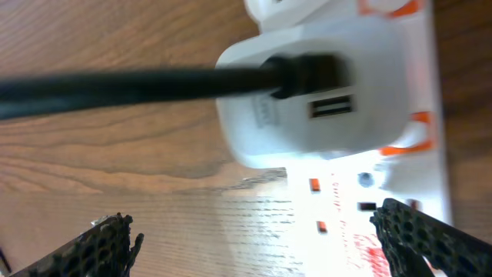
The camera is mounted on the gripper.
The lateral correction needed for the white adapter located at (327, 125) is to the right.
